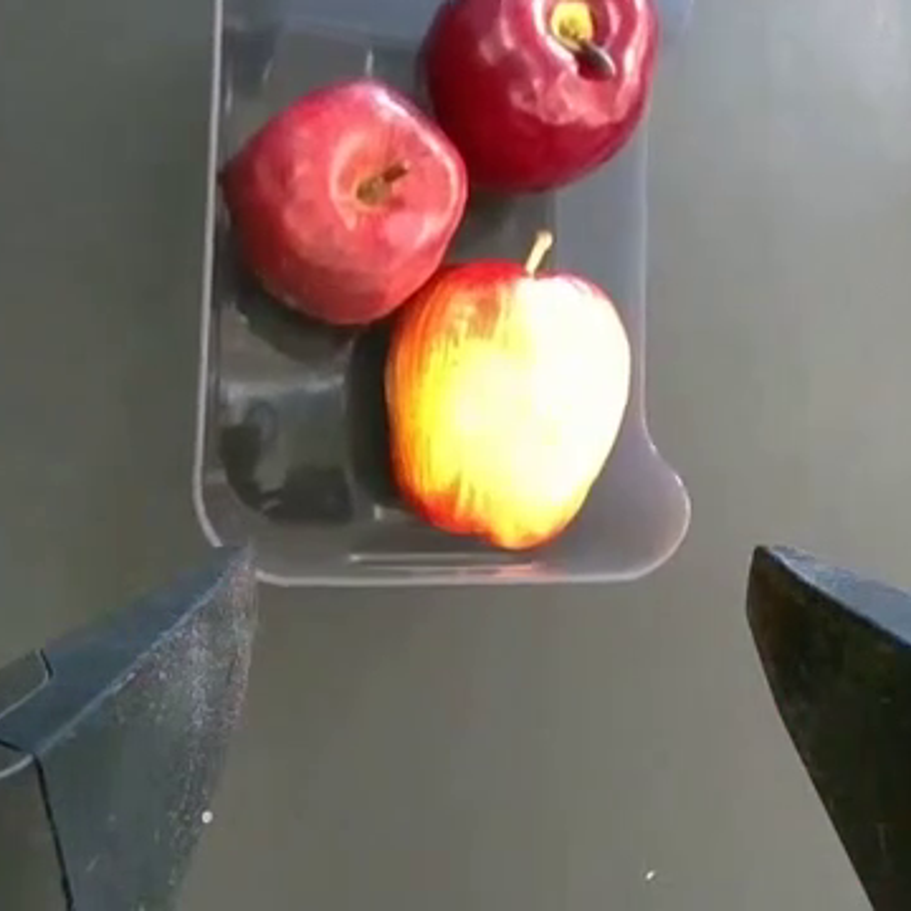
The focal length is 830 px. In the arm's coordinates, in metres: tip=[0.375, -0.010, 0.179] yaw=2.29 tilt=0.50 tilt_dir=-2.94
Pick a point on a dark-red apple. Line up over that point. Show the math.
Dark-red apple: at (345, 178)
Going straight down, the gripper lands at: (337, 545)
Error right in the image ≈ -0.011 m
Error up in the image ≈ 0.098 m
Image right, in the arm's axes = (cos(yaw), sin(yaw)) = (cos(2.29), sin(2.29)) = (-0.659, 0.752)
Image up, in the arm's axes = (-sin(yaw), cos(yaw)) = (-0.752, -0.659)
Move = error right × image right + error up × image up = -0.011 × (-0.659, 0.752) + 0.098 × (-0.752, -0.659) = (-0.066, -0.073) m
Goal = tip + move = (0.375, -0.010) + (-0.066, -0.073) = (0.309, -0.083) m
Length of the move = √((-0.066)² + (-0.073)²) = 0.098 m
Already lined up (within 0.02 m)? 0.098 ≥ 0.02, so no
